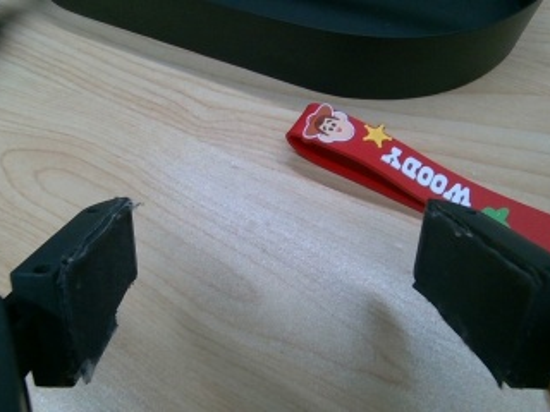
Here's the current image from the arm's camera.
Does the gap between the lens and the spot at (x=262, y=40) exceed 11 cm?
Yep.
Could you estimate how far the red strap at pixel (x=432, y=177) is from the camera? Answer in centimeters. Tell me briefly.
In this image, the depth of the red strap at pixel (x=432, y=177) is roughly 13.2 cm.
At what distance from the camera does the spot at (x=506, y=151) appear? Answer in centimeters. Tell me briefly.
The distance between the lens and the spot at (x=506, y=151) is 14.8 cm.
